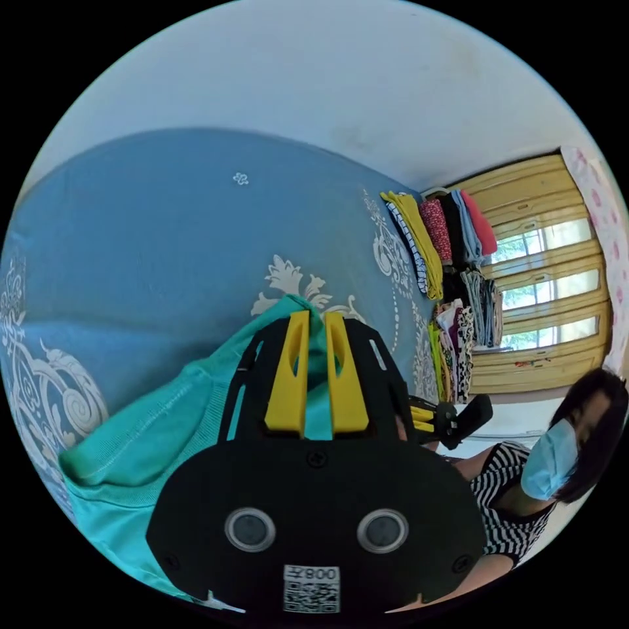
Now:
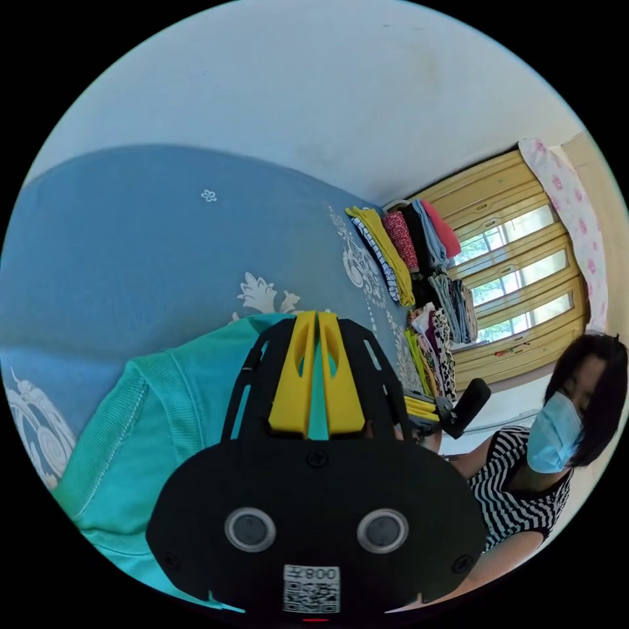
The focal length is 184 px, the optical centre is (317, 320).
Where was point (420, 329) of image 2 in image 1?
[444, 325]
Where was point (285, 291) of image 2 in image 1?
[311, 275]
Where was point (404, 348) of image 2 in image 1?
[425, 342]
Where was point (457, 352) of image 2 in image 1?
[478, 354]
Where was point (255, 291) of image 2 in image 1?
[282, 274]
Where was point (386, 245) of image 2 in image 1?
[420, 234]
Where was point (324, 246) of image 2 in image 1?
[354, 231]
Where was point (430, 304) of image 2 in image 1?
[459, 300]
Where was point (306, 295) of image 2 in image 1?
[332, 279]
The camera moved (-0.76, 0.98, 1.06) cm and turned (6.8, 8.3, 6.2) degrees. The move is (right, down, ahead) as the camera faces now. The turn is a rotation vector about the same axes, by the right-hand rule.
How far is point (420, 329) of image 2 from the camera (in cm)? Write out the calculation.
Match in image 1: (444, 325)
Lens distortion: too large to triangulate
Estimated depth: about 62.3 cm
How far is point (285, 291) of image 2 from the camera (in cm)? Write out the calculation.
Match in image 1: (311, 275)
Lens distortion: small
Corrected for the turn = (311, 275) rotated by (-6.8, -8.3, -6.2) degrees = (281, 299)
Parallax in y = 299 - 291 = 8 px, too small to triangulate
Estimated depth: about 25.9 cm
